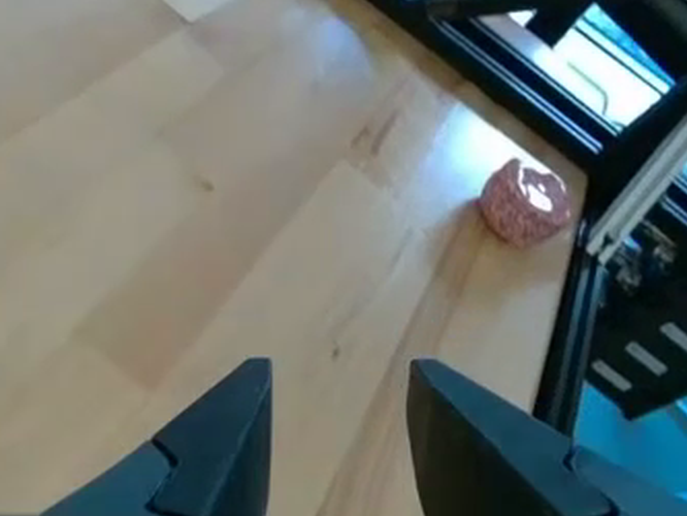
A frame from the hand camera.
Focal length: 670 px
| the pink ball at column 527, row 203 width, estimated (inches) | 2.4 |
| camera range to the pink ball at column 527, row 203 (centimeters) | 47.2 |
